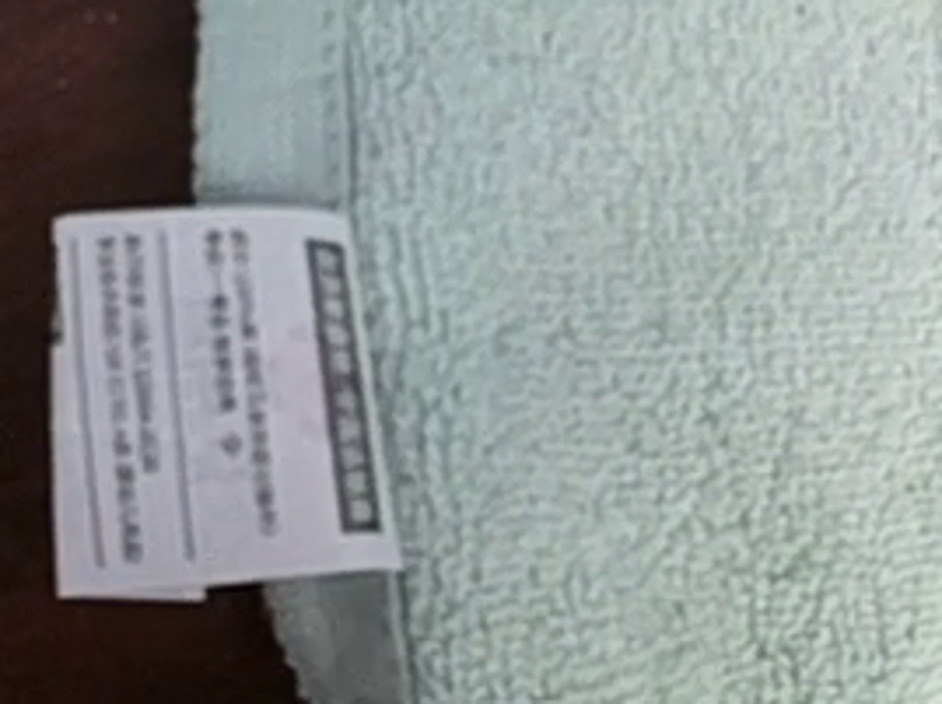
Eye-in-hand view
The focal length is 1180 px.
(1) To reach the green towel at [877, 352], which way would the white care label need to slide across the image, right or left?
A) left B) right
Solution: B)
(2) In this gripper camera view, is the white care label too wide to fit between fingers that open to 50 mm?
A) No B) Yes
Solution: A)
